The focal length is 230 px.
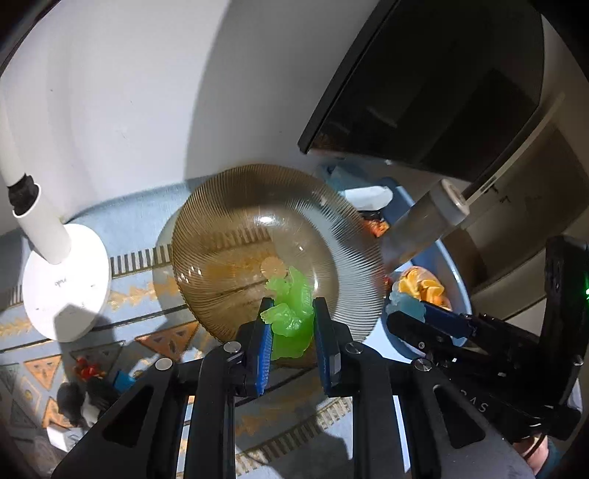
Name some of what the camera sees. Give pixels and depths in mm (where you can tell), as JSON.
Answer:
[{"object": "green translucent figurine", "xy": [291, 320], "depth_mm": 106}, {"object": "ribbed amber glass bowl", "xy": [258, 235]}]

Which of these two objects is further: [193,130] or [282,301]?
[193,130]

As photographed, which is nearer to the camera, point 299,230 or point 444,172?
point 299,230

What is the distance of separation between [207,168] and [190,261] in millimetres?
147

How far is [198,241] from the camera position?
0.850 ft

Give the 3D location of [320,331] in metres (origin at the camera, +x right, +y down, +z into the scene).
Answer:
(0.012, 0.037, 0.091)

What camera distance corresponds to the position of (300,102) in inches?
10.45

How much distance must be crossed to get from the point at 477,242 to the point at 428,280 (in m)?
3.399

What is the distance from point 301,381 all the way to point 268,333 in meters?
0.200

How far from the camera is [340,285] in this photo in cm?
34.2

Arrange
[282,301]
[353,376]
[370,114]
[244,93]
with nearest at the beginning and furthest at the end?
[353,376]
[282,301]
[370,114]
[244,93]

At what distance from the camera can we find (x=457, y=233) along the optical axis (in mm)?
2573

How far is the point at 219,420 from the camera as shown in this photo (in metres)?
0.044

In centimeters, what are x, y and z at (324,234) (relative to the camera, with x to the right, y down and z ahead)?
(5.5, -1.9, 38.1)

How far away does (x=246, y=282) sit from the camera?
0.288 meters

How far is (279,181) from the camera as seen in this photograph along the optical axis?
1.092 ft

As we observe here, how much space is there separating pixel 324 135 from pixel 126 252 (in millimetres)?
275

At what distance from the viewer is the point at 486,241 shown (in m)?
2.486
